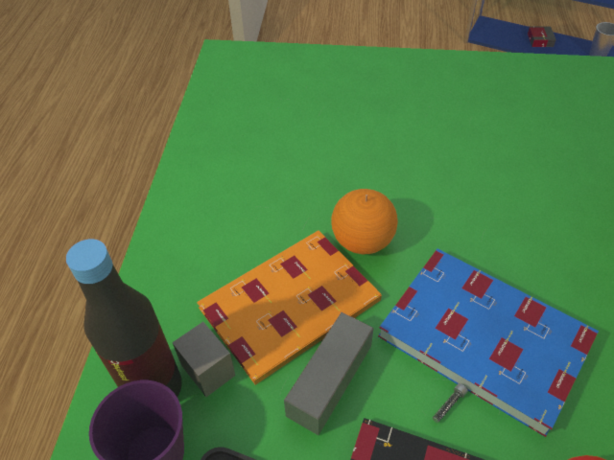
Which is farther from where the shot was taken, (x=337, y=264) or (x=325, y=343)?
(x=337, y=264)

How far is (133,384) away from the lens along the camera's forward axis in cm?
54.9

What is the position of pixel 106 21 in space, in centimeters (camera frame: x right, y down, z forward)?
(-74.4, -77.3, 221.9)

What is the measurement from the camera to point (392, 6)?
7.368 feet

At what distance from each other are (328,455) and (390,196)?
35.0 centimetres

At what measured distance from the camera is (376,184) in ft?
2.651

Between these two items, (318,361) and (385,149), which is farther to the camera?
(385,149)

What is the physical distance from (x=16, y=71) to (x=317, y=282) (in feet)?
5.822

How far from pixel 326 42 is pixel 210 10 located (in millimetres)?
487

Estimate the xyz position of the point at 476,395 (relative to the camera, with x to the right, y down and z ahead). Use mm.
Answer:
(174, 170, 616)

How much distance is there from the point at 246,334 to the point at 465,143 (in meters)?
0.429

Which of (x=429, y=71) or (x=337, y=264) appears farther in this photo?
(x=429, y=71)

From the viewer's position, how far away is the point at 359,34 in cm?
213.1

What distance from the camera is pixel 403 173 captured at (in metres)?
0.820

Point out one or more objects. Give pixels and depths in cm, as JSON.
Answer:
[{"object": "bolt", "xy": [450, 402], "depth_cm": 60.3}, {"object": "block", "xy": [204, 358], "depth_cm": 59.4}]

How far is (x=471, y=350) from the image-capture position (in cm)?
62.7

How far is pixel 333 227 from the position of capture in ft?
2.333

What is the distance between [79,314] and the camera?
1420mm
